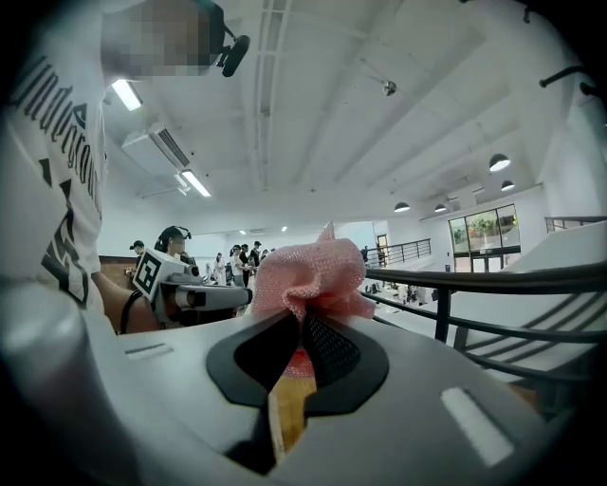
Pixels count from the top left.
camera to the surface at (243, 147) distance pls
about 259.7 centimeters
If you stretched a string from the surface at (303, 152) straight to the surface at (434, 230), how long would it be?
about 662.9 centimeters
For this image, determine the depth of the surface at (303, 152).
about 317.6 centimeters
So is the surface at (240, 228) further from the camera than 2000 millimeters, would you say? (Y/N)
Y
